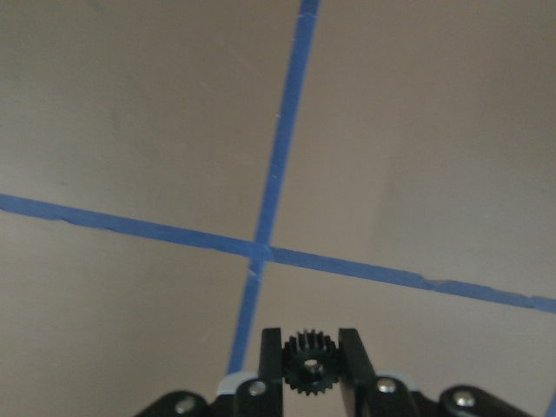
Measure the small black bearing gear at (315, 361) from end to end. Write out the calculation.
Real size ≈ 1.8 cm
Endpoints: (284, 363), (337, 361)
Size in the image = √((337 − 284)² + (363 − 361)²) = 53 px
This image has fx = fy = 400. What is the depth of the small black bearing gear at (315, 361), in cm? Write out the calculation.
Distance from the camera = focal length × real size ÷ size in the image = 400 × 1.8 ÷ 53 = 13.6 cm
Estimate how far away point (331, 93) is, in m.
0.229
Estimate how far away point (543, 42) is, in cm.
23.2
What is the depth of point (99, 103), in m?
0.220
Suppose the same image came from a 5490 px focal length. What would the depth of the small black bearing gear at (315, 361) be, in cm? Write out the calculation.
Distance from the camera = focal length × real size ÷ size in the image = 5490 × 1.8 ÷ 53 = 186.5 cm
